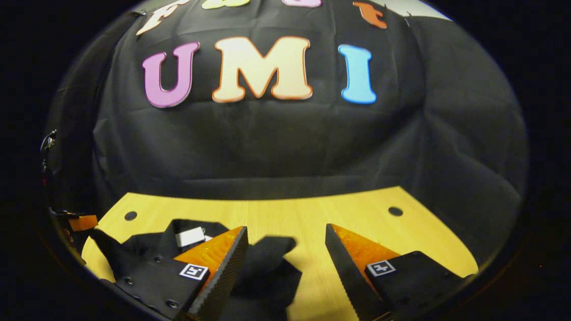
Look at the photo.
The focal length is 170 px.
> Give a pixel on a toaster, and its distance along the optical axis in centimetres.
I don't see the toaster anywhere in the frame.
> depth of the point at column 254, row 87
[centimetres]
53.8 cm
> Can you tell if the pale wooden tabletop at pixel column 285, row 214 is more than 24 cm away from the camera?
yep
